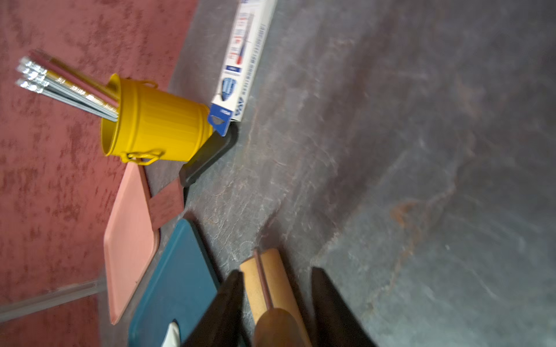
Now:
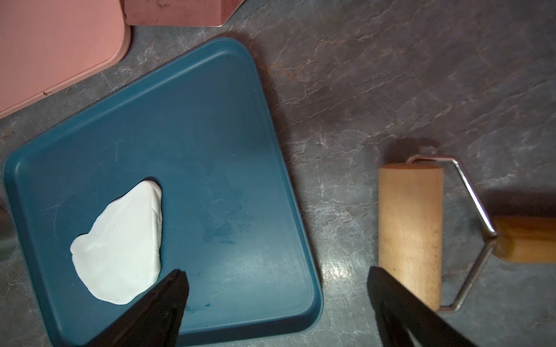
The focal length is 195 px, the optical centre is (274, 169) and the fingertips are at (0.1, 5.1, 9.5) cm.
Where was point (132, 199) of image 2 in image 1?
[167, 341]
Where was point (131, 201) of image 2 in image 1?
[167, 341]
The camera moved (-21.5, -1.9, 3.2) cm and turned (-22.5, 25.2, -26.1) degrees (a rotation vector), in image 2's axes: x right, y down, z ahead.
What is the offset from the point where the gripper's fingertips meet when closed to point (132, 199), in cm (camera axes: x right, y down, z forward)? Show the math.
In image 1: (167, 341)
Lens distortion: small
Without the rotation = (167, 341) rotated by (22.5, -25.2, 26.1) degrees = (-18, 192)
Shift in x = -18 - 132 = -150 px
Pixels from centre = -18 - 274 = -292 px
Depth = (focal length × move right - pixels from centre × move ahead) / shift = (195 × (-21.5) - (-292) × 3.2) / (-150) = (-4192.5 - (-934.4)) / (-150) = -3258.1 / (-150) = 21.7 cm
Right of the camera ≈ -15.8 cm
Down from the camera ≈ 3.1 cm
From the fingertips = (right, down, depth) - fingertips = (-15.8, 3.1, 21.7) - (0.1, 5.1, 9.5) = (-15.9, -2.0, 12.2) cm
Between the fingers? no
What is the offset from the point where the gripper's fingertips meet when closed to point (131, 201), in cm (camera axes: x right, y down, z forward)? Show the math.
In image 1: (167, 341)
Lens distortion: small
Without the rotation = (167, 341) rotated by (22.5, -25.2, 26.1) degrees = (-18, 192)
Shift in x = -18 - 131 = -149 px
Pixels from centre = -18 - 274 = -292 px
Depth = (focal length × move right - pixels from centre × move ahead) / shift = (195 × (-21.5) - (-292) × 3.2) / (-149) = (-4192.5 - (-934.4)) / (-149) = -3258.1 / (-149) = 21.9 cm
Right of the camera ≈ -16.0 cm
Down from the camera ≈ 3.3 cm
From the fingertips = (right, down, depth) - fingertips = (-16.0, 3.3, 21.9) - (0.1, 5.1, 9.5) = (-16.1, -1.8, 12.4) cm
Between the fingers? no
